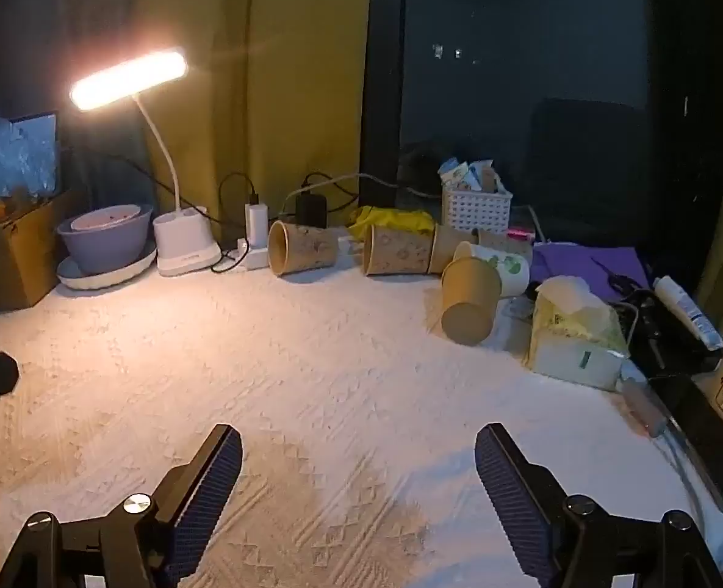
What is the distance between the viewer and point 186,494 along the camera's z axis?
0.072 metres

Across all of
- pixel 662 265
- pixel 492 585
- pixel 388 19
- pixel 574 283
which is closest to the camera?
pixel 492 585

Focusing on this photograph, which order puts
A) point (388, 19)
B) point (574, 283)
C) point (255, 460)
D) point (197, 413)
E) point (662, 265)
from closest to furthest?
1. point (255, 460)
2. point (197, 413)
3. point (574, 283)
4. point (388, 19)
5. point (662, 265)

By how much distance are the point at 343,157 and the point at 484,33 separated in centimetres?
38.2

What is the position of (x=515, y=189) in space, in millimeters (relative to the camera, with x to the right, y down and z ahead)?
(322, -224, 723)

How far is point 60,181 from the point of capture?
47.4 cm

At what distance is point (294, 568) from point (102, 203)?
0.670 meters

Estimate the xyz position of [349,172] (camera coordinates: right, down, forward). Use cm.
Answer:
(-1.9, -19.9, 59.2)

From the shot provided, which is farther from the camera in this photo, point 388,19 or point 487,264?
point 388,19

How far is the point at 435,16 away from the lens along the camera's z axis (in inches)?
20.78

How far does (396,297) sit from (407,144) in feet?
1.052

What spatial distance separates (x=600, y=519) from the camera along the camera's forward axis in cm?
5.8

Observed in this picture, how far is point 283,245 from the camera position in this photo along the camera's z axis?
1.672ft

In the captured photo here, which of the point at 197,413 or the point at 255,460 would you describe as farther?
the point at 197,413

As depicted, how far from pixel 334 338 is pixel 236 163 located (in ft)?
1.165

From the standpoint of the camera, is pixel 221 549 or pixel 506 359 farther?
pixel 506 359

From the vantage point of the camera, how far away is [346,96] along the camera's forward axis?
518 mm

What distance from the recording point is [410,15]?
1.697ft

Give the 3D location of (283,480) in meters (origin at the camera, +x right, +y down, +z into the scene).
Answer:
(-0.051, 0.120, 0.218)

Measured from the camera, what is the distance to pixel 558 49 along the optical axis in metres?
0.601

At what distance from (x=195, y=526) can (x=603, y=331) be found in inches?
13.94

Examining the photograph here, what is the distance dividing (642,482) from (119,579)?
314 millimetres

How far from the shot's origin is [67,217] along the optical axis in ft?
1.566
